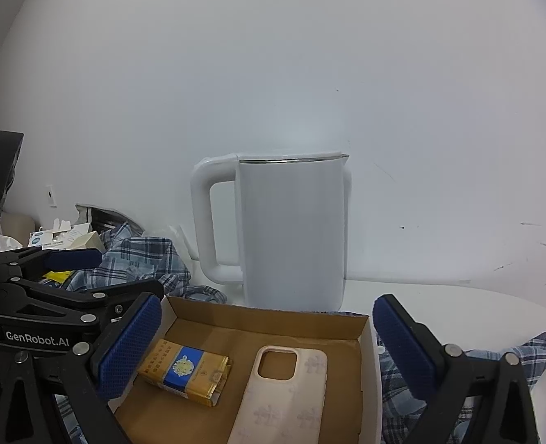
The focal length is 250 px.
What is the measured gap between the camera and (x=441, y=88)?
0.27m

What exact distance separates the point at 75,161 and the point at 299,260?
28.92 inches

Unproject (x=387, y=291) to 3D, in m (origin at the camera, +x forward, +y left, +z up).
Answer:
(0.363, -0.181, -0.110)

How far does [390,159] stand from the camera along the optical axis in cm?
33.2

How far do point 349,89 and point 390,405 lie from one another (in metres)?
0.38

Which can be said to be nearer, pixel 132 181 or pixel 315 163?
pixel 315 163

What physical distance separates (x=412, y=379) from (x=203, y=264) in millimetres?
294

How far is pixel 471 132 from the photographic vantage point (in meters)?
0.27

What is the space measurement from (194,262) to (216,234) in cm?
8.1

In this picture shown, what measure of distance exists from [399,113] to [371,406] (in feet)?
1.15

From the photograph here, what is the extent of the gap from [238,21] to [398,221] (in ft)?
1.35

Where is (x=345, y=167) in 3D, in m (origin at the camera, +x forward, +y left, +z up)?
(0.360, -0.107, 0.080)

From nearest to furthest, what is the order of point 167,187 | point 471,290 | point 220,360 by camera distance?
point 220,360 < point 471,290 < point 167,187

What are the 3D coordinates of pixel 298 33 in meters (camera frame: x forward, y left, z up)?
(0.303, -0.041, 0.281)

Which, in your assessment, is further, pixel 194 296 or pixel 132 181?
pixel 132 181

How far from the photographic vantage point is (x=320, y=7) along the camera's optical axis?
275 mm

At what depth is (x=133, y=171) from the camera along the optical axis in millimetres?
508

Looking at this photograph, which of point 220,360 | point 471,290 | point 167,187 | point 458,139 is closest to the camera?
point 220,360

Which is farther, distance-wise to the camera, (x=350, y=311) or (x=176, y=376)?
(x=350, y=311)

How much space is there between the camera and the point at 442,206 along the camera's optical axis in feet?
1.06

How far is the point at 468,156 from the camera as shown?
28.3cm

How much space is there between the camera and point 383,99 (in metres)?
0.30

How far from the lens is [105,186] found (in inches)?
22.27
